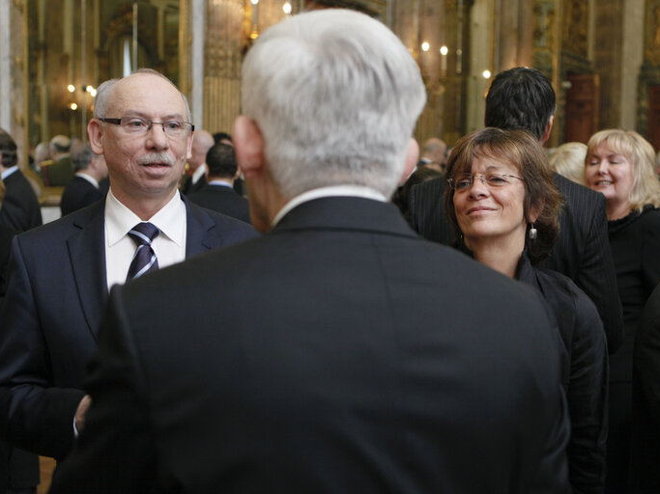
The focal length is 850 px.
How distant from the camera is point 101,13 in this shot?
889 centimetres

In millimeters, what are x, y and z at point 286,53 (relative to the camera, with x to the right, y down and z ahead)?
(-60, -269, 1178)

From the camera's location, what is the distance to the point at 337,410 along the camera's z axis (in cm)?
110

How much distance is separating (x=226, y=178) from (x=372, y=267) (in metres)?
4.70

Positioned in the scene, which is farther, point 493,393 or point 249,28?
point 249,28

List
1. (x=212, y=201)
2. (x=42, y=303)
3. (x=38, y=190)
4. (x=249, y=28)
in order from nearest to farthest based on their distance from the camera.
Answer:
1. (x=42, y=303)
2. (x=212, y=201)
3. (x=38, y=190)
4. (x=249, y=28)

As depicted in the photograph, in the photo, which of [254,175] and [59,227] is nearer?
[254,175]

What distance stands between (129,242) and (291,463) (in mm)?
1347

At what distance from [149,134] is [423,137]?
43.5 feet

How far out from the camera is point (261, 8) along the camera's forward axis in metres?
10.5

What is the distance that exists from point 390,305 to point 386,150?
0.24m

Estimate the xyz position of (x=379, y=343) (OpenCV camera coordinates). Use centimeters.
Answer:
(6, 13, 111)

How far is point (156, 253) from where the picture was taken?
7.69ft

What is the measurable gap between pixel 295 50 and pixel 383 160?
202 mm

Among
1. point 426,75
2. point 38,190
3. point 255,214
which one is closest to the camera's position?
point 255,214

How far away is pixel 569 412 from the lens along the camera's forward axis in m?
2.35

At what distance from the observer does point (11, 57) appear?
8.08 metres

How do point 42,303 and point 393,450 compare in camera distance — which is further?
point 42,303

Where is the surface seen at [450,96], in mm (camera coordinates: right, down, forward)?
(2404, -2991, 16855)

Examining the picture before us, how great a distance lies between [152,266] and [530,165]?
1134 mm

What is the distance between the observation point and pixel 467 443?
1.16m

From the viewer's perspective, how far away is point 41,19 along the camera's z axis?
27.3 feet

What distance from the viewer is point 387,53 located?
1194 millimetres
